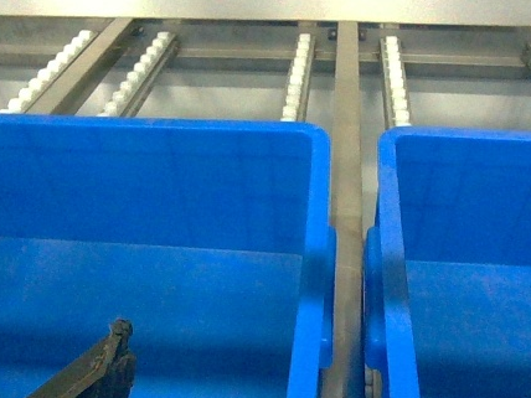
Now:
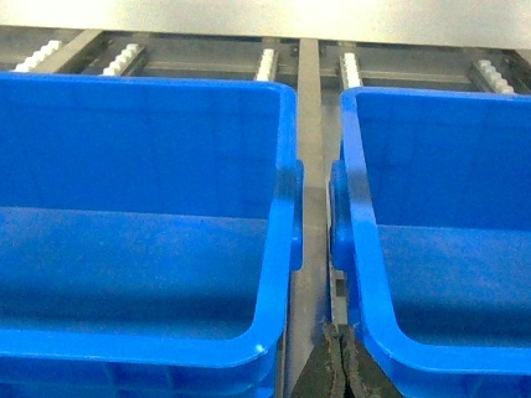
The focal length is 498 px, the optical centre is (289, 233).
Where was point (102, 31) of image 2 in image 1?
[132, 19]
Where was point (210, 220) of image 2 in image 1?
[241, 255]
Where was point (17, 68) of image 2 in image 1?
[49, 67]
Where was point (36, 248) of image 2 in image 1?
[68, 287]
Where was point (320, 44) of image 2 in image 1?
[360, 26]
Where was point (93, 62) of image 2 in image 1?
[126, 52]
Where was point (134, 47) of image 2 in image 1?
[165, 36]
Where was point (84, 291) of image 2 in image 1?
hidden
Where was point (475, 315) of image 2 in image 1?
[519, 373]
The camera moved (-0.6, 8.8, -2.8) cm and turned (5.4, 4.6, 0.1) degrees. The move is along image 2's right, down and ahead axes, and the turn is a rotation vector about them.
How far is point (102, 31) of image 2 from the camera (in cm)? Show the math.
Same point in image 1: (132, 19)
Lens distortion: small
Without the rotation = (132, 19) rotated by (-5.4, -4.6, -0.1) degrees = (93, 68)
Parallax in y = 68 − 31 = 37 px
Pixels from centre = 68 − 233 = -165 px
Depth = (focal length × move down − pixels from centre × move ahead) / parallax = (498 × 8.8 − (-165) × (-2.8)) / 37 = (4382.4 − 462) / 37 = 3920.4 / 37 = 106.0 cm
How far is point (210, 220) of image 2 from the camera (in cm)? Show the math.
Same point in image 1: (241, 255)
Lens distortion: small
Without the rotation = (241, 255) rotated by (-5.4, -4.6, -0.1) degrees = (200, 303)
Parallax in y = 303 − 220 = 83 px
Pixels from centre = 303 − 233 = 70 px
Depth = (focal length × move down − pixels from centre × move ahead) / parallax = (498 × 8.8 − 70 × (-2.8)) / 83 = (4382.4 − (-196)) / 83 = 4578.4 / 83 = 55.2 cm
